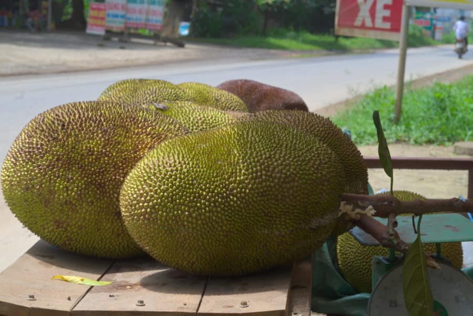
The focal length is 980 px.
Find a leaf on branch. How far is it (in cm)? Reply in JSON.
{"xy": [383, 147], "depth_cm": 181.5}
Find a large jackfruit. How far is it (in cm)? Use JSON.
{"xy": [233, 199], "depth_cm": 177.8}
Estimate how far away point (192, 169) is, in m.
1.786
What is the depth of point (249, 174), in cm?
178.4
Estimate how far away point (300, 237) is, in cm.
180.8
